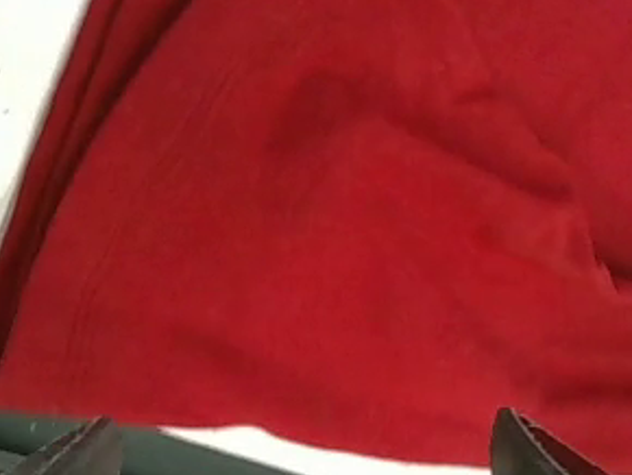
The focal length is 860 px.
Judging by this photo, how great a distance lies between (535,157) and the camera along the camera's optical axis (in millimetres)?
300

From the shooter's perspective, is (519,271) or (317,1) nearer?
(317,1)

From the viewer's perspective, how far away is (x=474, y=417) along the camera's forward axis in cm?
35.0

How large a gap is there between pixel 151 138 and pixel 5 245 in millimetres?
45

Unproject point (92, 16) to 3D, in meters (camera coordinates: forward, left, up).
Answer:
(0.205, 0.052, 0.051)

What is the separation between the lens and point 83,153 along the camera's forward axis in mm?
213

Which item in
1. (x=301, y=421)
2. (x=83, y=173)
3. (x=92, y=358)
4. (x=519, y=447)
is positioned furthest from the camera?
(x=301, y=421)

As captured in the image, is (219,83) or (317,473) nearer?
(219,83)

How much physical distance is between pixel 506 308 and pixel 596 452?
0.421ft

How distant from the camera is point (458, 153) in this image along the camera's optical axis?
0.281 metres

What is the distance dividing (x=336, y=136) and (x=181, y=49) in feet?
0.186

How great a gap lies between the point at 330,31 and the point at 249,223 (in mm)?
58

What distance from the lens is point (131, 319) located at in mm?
240

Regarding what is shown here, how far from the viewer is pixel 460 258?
0.304 m

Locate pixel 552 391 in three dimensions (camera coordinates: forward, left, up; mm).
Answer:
(375, -105, -68)

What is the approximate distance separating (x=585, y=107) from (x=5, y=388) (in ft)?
0.713

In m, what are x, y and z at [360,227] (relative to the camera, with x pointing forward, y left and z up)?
(0.272, -0.014, 0.003)

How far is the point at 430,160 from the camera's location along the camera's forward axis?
27.5 cm

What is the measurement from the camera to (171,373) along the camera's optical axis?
255mm

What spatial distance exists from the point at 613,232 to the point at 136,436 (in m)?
0.208

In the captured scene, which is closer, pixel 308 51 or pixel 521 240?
pixel 308 51

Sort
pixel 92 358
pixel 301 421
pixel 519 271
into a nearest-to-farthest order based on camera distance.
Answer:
pixel 92 358
pixel 301 421
pixel 519 271

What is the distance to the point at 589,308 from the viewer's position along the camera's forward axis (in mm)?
361
